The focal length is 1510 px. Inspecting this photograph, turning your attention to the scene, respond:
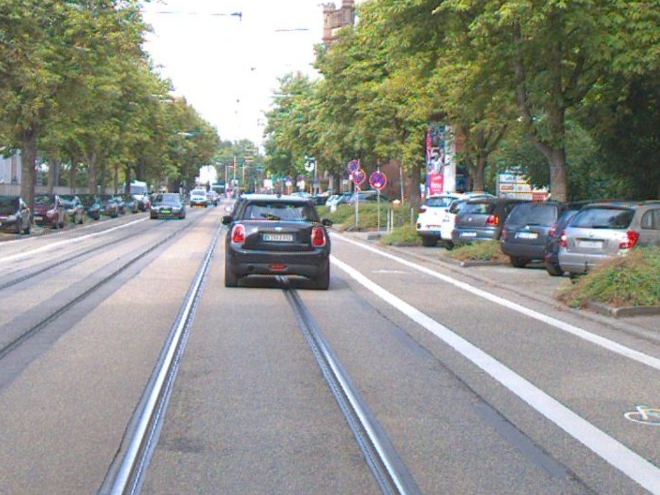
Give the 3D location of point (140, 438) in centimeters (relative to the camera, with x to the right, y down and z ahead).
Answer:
(-117, 112, 934)

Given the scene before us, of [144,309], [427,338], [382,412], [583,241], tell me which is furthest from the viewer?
[583,241]

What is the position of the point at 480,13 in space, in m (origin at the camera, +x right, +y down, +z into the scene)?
(3.42, -5.09, 34.49)

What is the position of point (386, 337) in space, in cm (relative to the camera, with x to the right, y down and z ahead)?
(60, 91, 1594)

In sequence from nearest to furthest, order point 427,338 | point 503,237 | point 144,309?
point 427,338, point 144,309, point 503,237

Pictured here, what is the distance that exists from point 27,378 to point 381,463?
4.30 m

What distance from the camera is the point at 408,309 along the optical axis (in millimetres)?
19871

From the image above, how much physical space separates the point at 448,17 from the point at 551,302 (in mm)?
20990

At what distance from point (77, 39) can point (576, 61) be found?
23611 millimetres

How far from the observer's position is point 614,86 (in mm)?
42664

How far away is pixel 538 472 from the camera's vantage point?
8.47 m

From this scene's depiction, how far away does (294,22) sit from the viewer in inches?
2757

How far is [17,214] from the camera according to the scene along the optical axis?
181ft

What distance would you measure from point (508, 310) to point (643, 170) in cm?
2450

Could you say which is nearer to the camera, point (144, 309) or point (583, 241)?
point (144, 309)

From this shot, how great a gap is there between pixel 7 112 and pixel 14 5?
11.0 meters

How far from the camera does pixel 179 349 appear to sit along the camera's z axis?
573 inches

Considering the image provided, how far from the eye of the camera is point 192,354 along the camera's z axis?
13934 millimetres

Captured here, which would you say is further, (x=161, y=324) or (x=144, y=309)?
(x=144, y=309)

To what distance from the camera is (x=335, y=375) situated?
12620 mm

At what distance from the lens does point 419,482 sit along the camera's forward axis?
8.09 metres

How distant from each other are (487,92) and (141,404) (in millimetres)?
32176
